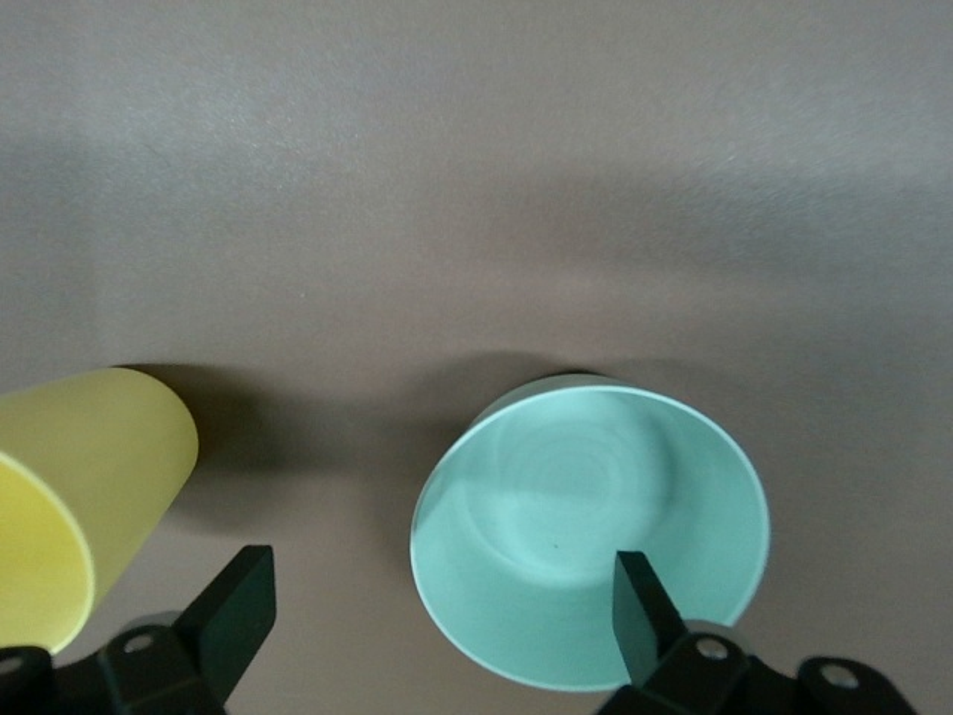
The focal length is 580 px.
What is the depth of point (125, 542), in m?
0.17
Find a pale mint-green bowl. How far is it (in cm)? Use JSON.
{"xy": [577, 469], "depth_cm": 23.2}
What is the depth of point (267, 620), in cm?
14.7
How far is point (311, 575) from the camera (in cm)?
25.1
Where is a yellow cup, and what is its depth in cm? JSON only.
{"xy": [97, 446], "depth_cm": 17.5}
